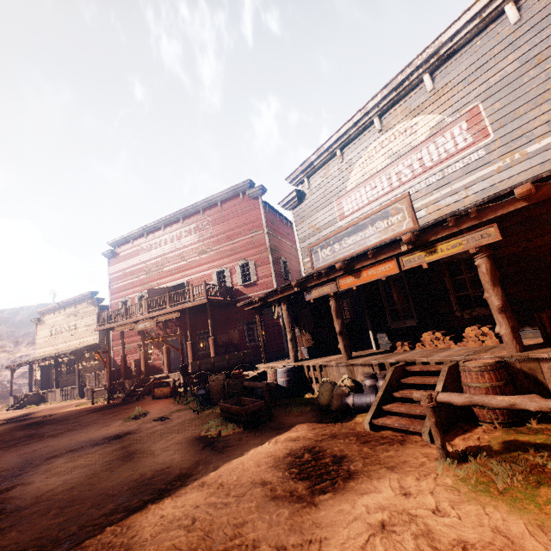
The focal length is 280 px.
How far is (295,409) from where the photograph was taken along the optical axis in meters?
7.43

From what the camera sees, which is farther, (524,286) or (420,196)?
(420,196)

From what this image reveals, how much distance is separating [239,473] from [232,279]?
15020 mm

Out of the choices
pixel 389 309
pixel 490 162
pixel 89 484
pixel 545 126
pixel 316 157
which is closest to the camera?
pixel 89 484

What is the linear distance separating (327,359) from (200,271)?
1363 cm

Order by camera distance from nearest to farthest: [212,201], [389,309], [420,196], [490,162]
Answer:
[490,162] → [420,196] → [389,309] → [212,201]

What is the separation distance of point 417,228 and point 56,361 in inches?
1141

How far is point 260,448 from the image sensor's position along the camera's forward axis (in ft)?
17.7

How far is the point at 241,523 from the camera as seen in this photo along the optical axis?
10.7 ft

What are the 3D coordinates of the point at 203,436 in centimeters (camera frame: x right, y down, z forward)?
(-176, 394, 673)

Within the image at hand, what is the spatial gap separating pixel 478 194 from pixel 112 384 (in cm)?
2231

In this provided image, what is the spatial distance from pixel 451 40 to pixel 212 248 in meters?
16.4

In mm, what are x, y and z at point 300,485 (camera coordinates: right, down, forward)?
(354, 2920, 3838)

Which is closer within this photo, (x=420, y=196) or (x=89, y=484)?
(x=89, y=484)

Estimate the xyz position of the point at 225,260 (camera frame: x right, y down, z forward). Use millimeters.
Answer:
(-3565, -1066, 19500)

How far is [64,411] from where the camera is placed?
16156mm

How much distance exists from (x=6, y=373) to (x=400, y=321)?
67011 millimetres

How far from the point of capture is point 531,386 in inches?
185

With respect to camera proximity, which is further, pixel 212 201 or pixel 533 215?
pixel 212 201

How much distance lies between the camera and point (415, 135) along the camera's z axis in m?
8.13

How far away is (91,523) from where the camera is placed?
383 cm

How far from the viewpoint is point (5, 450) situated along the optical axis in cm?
893

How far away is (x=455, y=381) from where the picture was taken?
5.22 meters
